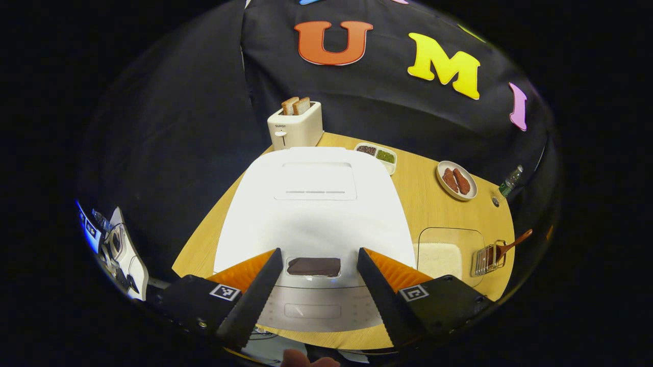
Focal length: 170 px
How far does the white rice cooker at (313,204) sit from the toaster at (296,127) (mm)?

approximately 308 mm

Which is nearer to us in this shot, the toaster at (296,127) or the spot at pixel (391,261)?

the spot at pixel (391,261)

What is the Euclidean distance between the spot at pixel (340,214) and the spot at pixel (188,192) (mm)?

approximately 769 mm

is the camera less than 200 mm away from the spot at pixel (292,132)

no

Depth estimate for the white rice cooker at (313,204), please. (Unit: mm)

approximately 194 mm

Which is further off, the spot at pixel (340,214) or the spot at pixel (430,221)?

the spot at pixel (430,221)

The spot at pixel (188,192) or the spot at pixel (331,270): which one is nearer the camera?

the spot at pixel (331,270)

Say the depth of the spot at pixel (201,195). (Unit: mm)

approximately 642 mm

